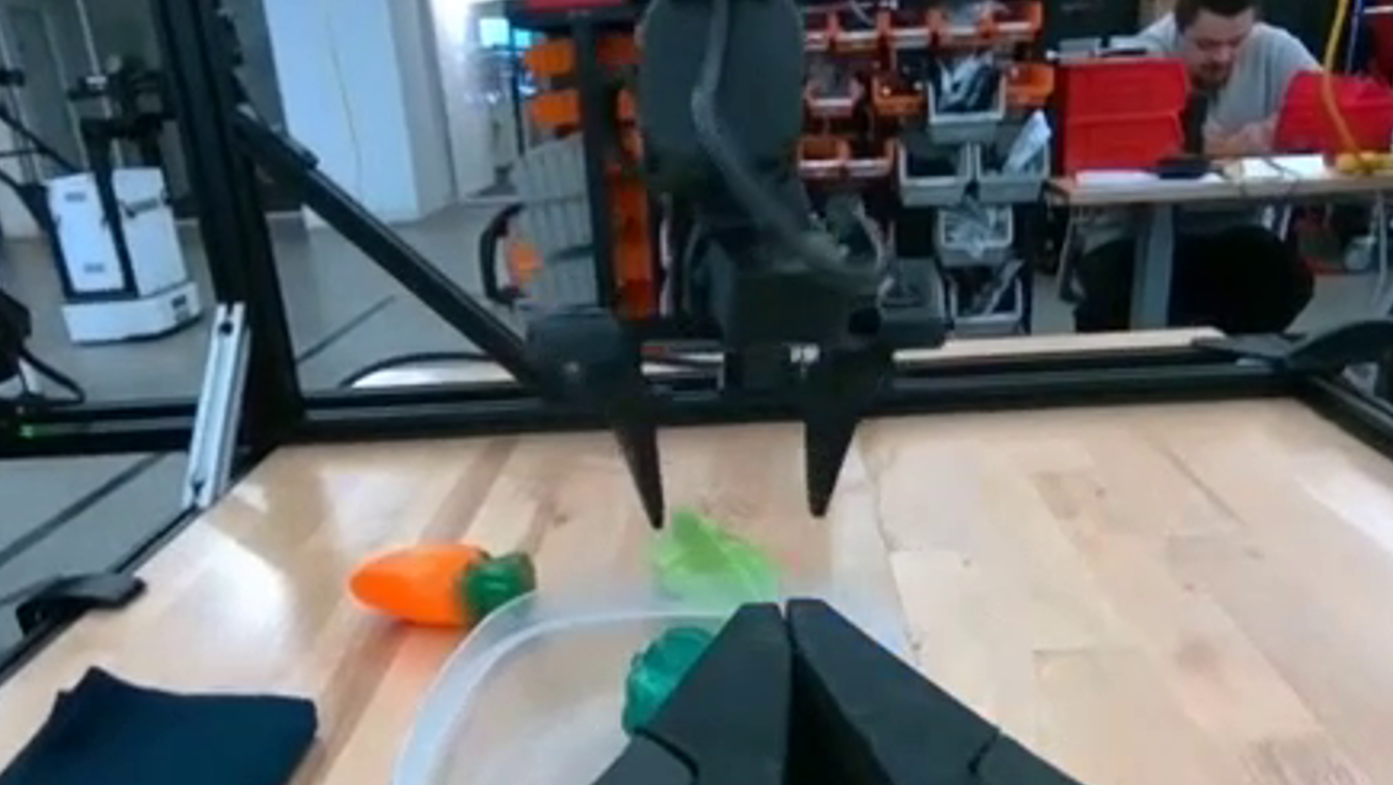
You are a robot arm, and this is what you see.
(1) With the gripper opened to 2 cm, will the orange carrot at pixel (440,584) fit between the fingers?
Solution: No.
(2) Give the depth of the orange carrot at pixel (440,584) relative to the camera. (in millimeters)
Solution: Approximately 501 mm.
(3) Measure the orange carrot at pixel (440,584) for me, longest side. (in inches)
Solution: Approximately 3.7 in.
